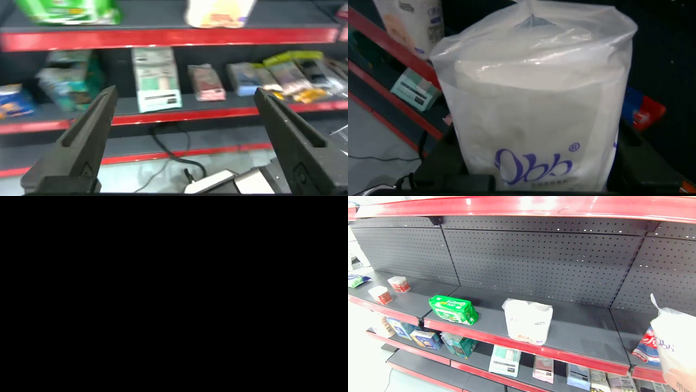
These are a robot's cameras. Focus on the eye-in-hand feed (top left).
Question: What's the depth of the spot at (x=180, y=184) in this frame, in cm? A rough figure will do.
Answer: The camera is 108cm from the spot at (x=180, y=184).

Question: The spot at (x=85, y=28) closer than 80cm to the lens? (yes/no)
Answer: yes

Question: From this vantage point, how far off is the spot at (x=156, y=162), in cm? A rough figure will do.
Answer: Approximately 113cm.

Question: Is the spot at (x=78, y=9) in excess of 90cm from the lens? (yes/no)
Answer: no

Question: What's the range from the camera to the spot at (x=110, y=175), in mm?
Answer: Roughly 1077mm.

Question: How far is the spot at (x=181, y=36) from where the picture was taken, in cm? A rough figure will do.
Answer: 45cm.

